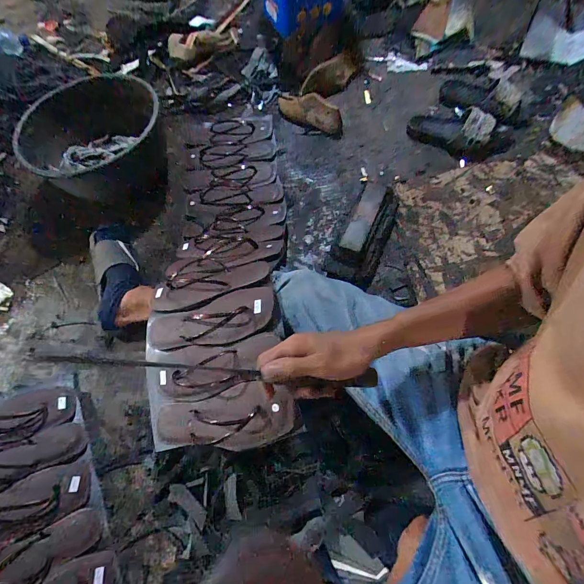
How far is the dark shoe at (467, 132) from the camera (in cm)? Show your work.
Opposite edges: (418, 114), (505, 152)
Actual size parallel to the image plane: about 26.6 cm
Size in the image = sqrt((505 - 418)^2 + (152 - 114)^2) = 95 px
Focal length: about 330 px
Distance from the camera = focal length * actual size / size in the image = 330 * 26.6 / 95 = 92.4 cm
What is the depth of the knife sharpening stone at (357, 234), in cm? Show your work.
Opposite edges: (384, 184), (346, 281)
Actual size parallel to the image plane: about 26.3 cm
Size in the image = sqrt((384 - 346)^2 + (281 - 184)^2) = 104 px
Distance from the camera = focal length * actual size / size in the image = 330 * 26.3 / 104 = 83.5 cm
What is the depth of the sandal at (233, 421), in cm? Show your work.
Opposite edges: (154, 439), (296, 408)
Actual size parallel to the image plane: about 23.8 cm
Size in the image = sqrt((296 - 154)^2 + (439 - 408)^2) = 145 px
Distance from the camera = focal length * actual size / size in the image = 330 * 23.8 / 145 = 54.2 cm
